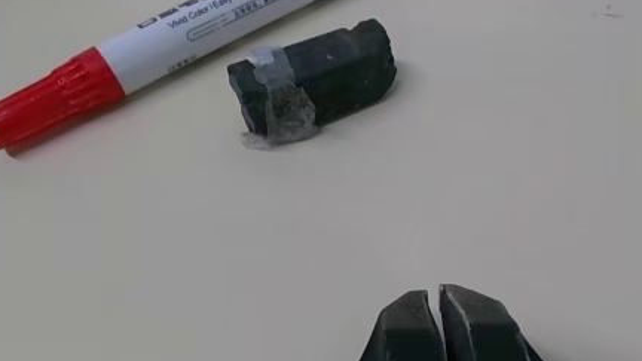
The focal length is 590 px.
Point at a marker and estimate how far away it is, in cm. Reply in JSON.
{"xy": [97, 79], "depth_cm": 14.2}
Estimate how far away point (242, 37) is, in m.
0.17
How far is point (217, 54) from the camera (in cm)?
16.3
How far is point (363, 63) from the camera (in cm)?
13.8
